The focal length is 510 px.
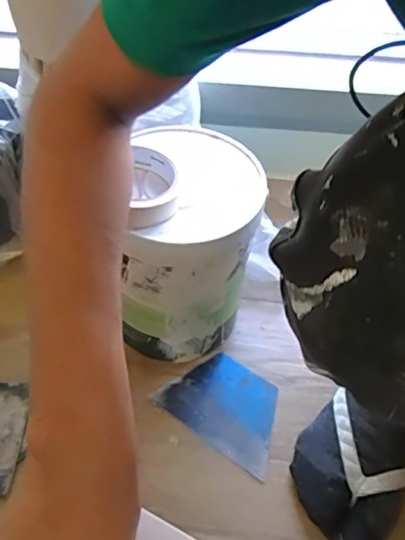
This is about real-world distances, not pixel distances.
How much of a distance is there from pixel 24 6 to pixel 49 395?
39.3cm

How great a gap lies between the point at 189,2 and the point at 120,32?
1.91 inches

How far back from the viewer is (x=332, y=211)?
0.20 m

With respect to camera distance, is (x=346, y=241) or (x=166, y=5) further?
(x=166, y=5)

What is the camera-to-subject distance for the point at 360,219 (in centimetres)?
18.8

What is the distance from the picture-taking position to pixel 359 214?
188 millimetres

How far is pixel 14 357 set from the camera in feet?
1.93

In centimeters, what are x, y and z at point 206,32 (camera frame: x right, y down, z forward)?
(0.2, -13.8, 28.7)

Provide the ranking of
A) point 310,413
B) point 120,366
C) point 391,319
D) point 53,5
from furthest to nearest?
point 310,413 → point 53,5 → point 120,366 → point 391,319

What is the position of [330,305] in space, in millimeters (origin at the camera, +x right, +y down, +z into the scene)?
(50, 13, 204)

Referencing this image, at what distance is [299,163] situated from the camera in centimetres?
82.6

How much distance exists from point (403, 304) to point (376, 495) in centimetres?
38.2

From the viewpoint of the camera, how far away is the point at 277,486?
539 millimetres

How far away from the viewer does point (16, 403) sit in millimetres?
556

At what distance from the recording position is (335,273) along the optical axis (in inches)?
7.72

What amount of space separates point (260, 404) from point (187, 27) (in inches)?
16.90

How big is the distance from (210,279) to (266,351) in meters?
0.18

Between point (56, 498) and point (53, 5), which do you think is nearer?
point (56, 498)

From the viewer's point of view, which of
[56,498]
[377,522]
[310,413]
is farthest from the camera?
[310,413]

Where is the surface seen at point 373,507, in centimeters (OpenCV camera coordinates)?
(15.5, 21.6, 49.5)

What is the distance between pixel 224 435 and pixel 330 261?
1.354ft

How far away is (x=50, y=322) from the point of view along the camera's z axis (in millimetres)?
281

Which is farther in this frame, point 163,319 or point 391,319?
point 163,319
